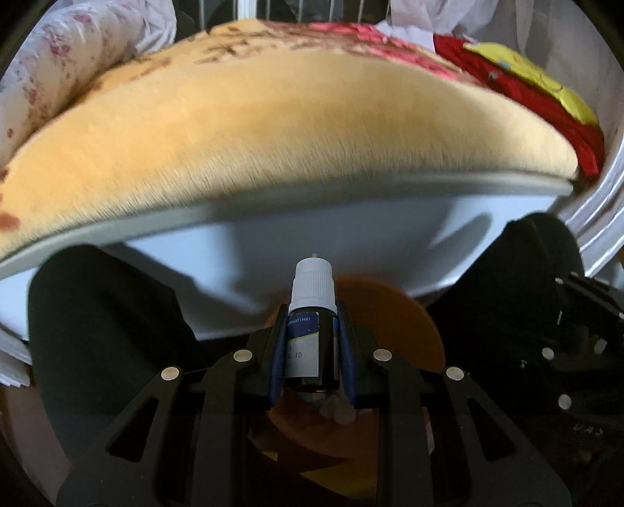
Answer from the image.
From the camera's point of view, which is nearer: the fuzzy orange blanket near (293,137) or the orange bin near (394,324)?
The fuzzy orange blanket is closest.
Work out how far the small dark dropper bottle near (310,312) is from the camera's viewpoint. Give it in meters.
Approximately 0.100 meters.
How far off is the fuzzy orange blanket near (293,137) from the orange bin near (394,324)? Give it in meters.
Roughly 0.330 meters.
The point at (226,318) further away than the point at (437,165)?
yes
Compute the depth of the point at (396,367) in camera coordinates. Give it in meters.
Close to 0.070 meters.
